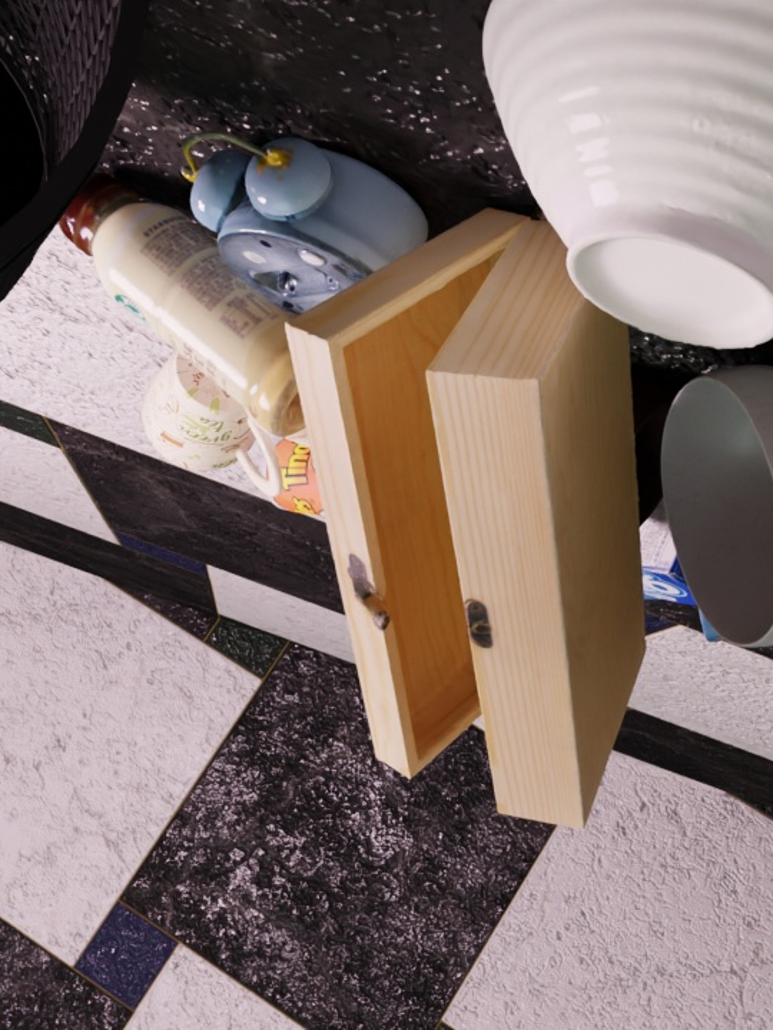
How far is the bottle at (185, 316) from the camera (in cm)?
65.5
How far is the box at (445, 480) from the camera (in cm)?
59.3
